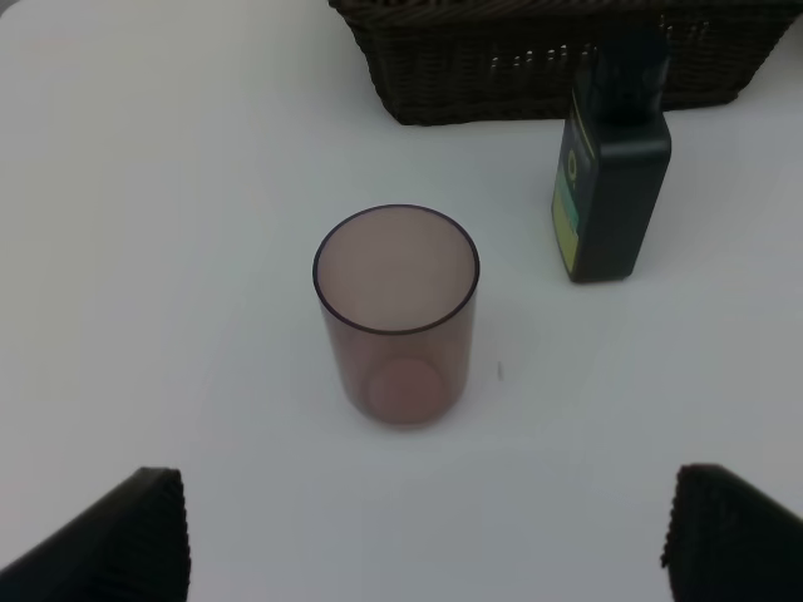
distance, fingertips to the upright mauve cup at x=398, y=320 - 10.3 inches
